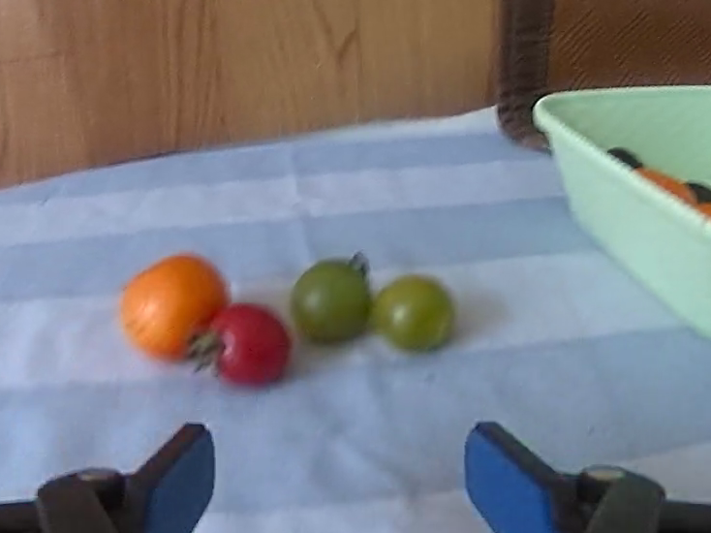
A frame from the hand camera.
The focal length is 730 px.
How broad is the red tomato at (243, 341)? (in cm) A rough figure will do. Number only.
3

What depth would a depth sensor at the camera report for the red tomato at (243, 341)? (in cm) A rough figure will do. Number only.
23

